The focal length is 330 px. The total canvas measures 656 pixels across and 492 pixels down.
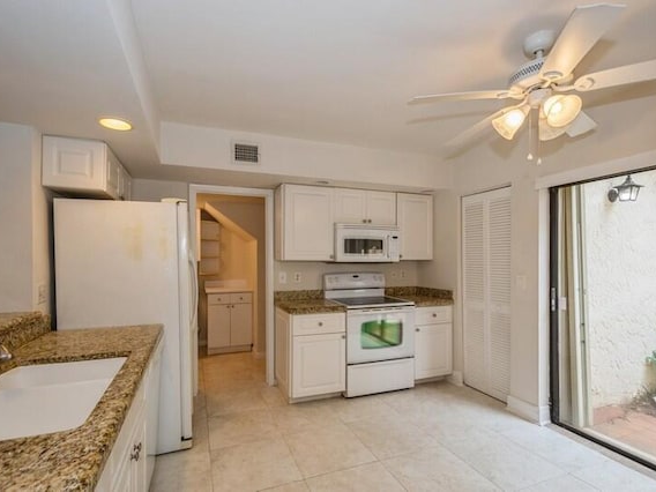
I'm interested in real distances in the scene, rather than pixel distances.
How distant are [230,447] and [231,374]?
60.0 inches

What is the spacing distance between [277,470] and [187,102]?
2518 mm

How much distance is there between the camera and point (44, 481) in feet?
2.29

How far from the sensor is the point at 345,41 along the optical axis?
1.70m

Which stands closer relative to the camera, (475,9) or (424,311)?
(475,9)

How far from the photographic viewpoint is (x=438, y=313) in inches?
142

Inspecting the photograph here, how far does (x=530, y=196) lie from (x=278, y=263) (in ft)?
8.00

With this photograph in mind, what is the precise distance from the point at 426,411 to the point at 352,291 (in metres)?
1.40

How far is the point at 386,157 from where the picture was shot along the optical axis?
3.40 m

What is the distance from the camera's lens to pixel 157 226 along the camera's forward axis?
2203 mm

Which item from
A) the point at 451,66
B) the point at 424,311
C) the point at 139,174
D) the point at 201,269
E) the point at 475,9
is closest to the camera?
the point at 475,9

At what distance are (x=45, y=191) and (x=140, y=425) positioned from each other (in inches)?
64.0

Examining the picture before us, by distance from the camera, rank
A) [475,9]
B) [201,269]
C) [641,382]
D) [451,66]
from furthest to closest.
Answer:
[201,269] > [641,382] > [451,66] > [475,9]

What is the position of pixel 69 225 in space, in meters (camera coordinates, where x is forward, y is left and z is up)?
(2.04, 1.64, 0.13)

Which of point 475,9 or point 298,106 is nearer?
point 475,9

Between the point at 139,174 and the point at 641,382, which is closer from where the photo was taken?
the point at 641,382

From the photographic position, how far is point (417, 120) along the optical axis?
2.70 metres

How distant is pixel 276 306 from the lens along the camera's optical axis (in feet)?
11.5

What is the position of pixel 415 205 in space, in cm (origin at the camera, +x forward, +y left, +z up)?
(385, -99, 47)

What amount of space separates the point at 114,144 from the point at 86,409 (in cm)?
165

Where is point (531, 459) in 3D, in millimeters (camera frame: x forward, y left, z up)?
(2275, -1359, -1426)

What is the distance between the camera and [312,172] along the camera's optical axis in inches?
121

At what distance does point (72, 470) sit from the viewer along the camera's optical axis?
2.41 feet
